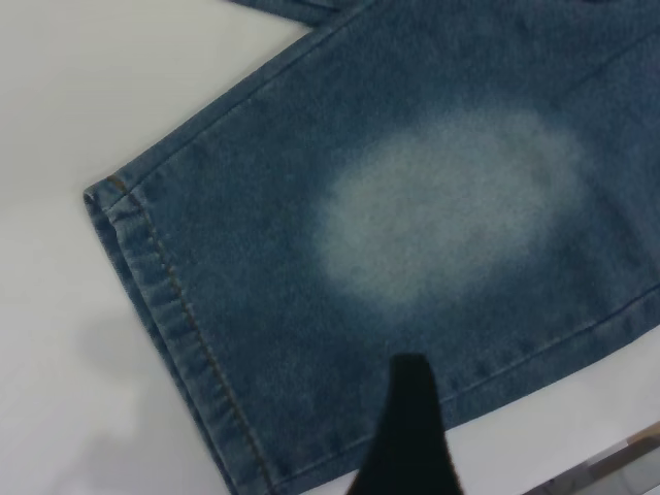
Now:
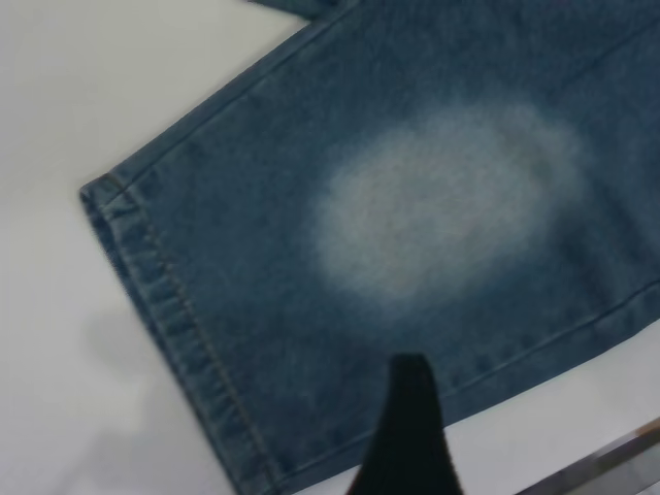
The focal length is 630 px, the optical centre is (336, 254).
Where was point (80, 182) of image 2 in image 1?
[84, 184]
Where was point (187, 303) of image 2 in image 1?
[188, 306]
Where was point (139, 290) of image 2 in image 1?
[141, 292]
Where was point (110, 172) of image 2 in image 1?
[115, 174]
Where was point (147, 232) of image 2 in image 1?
[151, 234]
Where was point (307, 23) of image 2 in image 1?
[310, 30]
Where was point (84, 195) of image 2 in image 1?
[88, 197]
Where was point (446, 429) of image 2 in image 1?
[446, 432]
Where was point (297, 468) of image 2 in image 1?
[295, 472]
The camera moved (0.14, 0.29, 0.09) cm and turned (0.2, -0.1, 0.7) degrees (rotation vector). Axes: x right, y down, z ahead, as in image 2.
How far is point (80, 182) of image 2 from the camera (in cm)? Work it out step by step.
Match in image 1: (84, 184)
Lens distortion: small
Corrected for the turn = (84, 184) rotated by (-0.2, 0.1, -0.7) degrees = (85, 189)
Disparity in y = 189 − 182 = 7 px, too small to triangulate
Depth ≈ 26.2 cm
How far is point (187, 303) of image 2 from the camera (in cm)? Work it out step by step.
Match in image 1: (188, 306)
Lens distortion: small
Corrected for the turn = (188, 306) rotated by (-0.2, 0.1, -0.7) degrees = (190, 310)
Disparity in y = 310 − 303 = 7 px, too small to triangulate
Depth ≈ 26.5 cm
